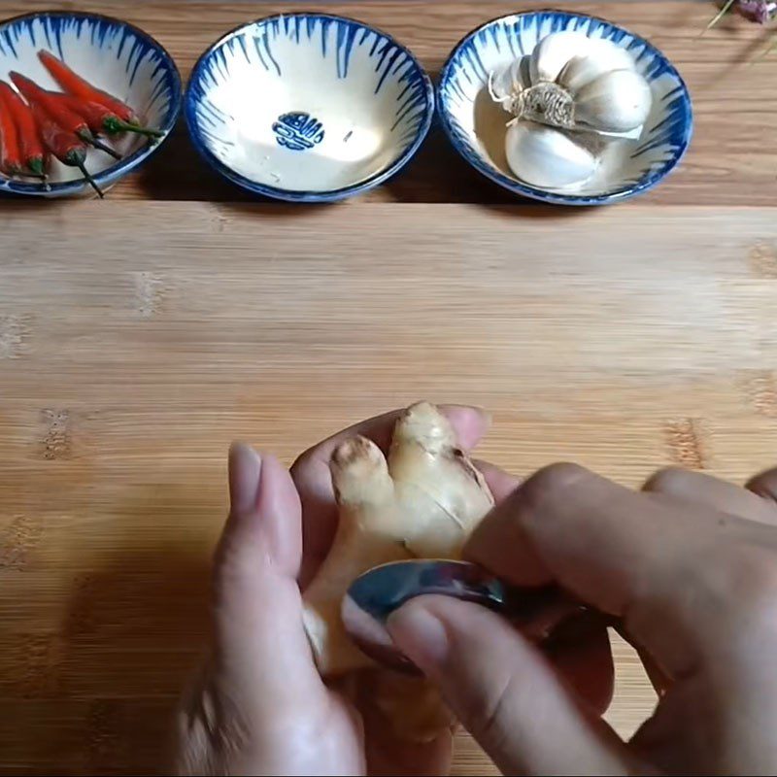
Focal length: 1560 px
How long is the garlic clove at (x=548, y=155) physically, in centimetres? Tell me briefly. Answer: Estimated 3.8 centimeters.
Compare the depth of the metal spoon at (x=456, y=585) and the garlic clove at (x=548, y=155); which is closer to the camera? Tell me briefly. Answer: Closer: the metal spoon
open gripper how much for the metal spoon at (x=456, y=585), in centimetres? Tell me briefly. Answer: About 3.3 centimeters across.
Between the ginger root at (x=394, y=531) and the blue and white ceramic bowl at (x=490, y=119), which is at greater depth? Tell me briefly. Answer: The blue and white ceramic bowl is further.
